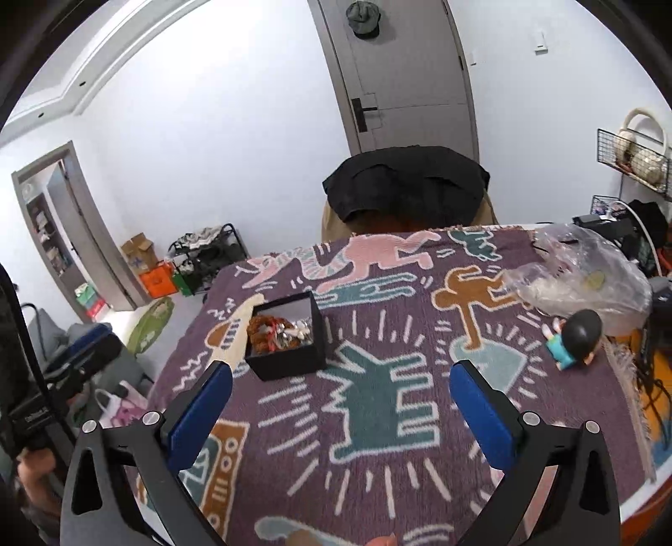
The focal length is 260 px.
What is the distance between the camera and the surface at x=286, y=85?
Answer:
Its depth is about 1.25 m.
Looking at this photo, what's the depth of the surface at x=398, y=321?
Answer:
Estimated at 0.39 m.
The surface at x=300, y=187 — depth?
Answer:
Depth: 1.71 m.
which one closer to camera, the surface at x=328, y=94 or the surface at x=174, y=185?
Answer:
It looks like the surface at x=328, y=94 is nearer.
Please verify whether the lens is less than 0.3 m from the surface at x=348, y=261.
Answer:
No.
